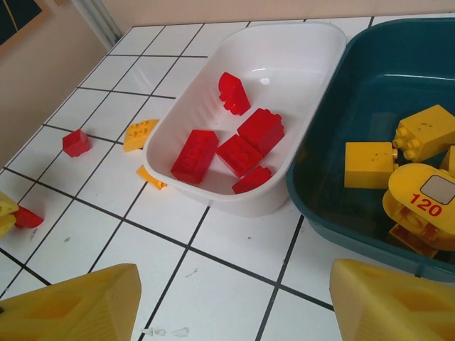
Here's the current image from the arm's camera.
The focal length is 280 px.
Input: I'm about to grab the red brick. How wide is it in cm? Answer in a sentence.
Output: The width across the red brick works out to 4.2 centimetres.
Input: Straight-line distance, the white container seen at (234, 202) to the red brick seen at (75, 142) in cm? Answer in a sentence.
Output: The red brick lies at a distance from the white container of about 30.5 centimetres.
Input: Estimate the distance between the camera and the red brick. Answer in cm. Answer in a sentence.
Output: The estimated depth of the red brick from the camera is 41.6 centimetres.
